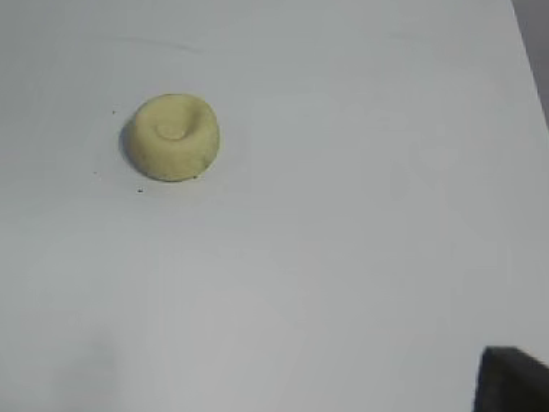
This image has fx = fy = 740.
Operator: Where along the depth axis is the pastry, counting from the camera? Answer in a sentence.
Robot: I'd estimate 19 inches.
